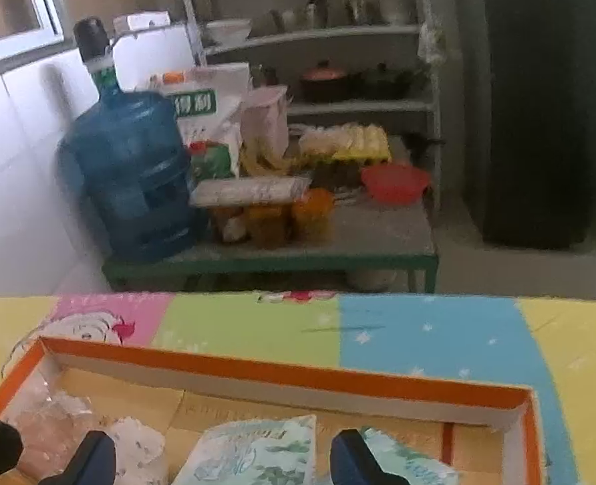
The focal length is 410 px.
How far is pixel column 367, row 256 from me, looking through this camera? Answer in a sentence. The depth is 85.3 cm.
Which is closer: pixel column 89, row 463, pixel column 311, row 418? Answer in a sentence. I'd say pixel column 89, row 463.
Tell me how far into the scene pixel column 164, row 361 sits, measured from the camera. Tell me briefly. 21.4 cm, roughly.
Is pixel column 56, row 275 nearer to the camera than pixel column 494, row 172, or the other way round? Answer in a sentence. I'd say pixel column 56, row 275.
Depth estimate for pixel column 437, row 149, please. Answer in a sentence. I'd estimate 178.9 cm.
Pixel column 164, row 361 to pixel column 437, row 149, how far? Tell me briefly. About 180.7 cm apart.
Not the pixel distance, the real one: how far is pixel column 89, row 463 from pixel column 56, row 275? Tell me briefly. About 86.6 cm.
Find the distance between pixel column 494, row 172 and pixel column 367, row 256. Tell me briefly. roughly 108.8 cm
